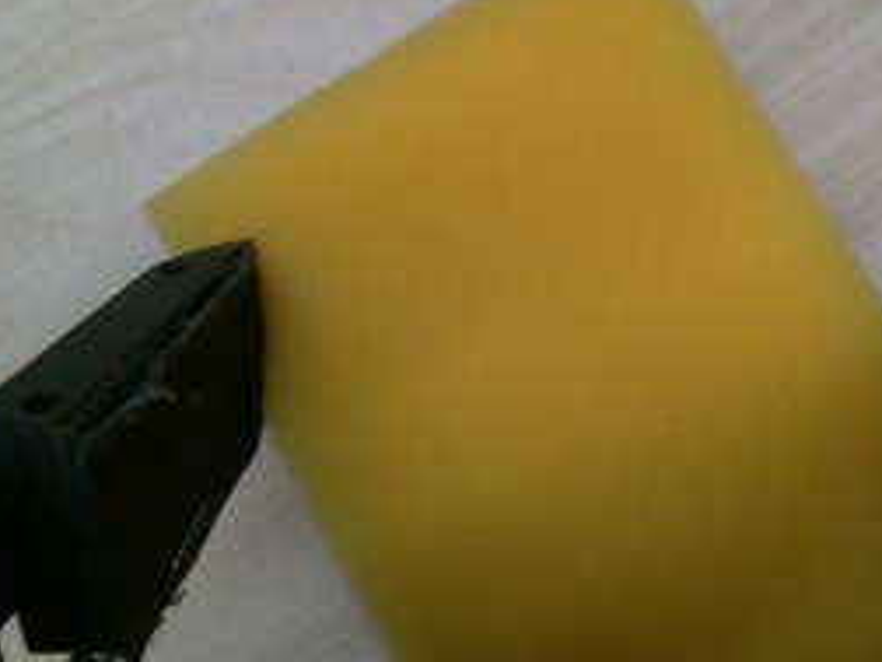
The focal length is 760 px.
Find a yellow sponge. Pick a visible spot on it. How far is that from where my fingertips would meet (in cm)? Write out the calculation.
Where the fingertips would meet: at (597, 292), depth ≈ 11.4 cm
Yellow sponge: at (628, 450), depth ≈ 9.4 cm
Forward = object depth - fingertip depth = 9.4 - 11.4 = -2.0 cm
Right of the fingertips ≈ 0.2 cm
Down from the fingertips ≈ 1.8 cm
Total distance = √(forward² + right² + down²) = √((-2.0)² + 0.2² + 1.8²) = 2.7 cm
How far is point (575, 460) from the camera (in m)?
0.094
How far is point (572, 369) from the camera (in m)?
0.096
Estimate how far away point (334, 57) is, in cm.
12.8
